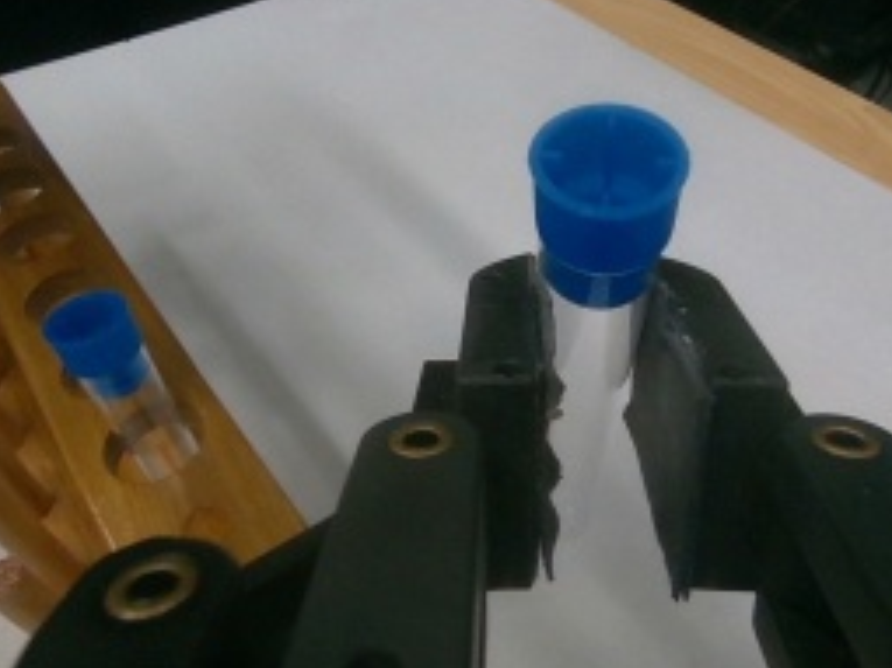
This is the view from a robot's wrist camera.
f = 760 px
1. In standard image coordinates, where y grows downward, which of the blue-capped tube at (89, 327) or the blue cap at (610, 155) has the smaller y value?
A: the blue cap B: the blue-capped tube
A
2. Suppose someone at the camera is told the blue-capped tube at (89, 327) is rightward of the blue cap at (610, 155). Were they told the truth?
A: no B: yes
A
3. The arm nudges the blue cap at (610, 155) directly toward the blue-capped tube at (89, 327). In which image direction does the blue cap at (610, 155) move, right or left?
A: right B: left
B
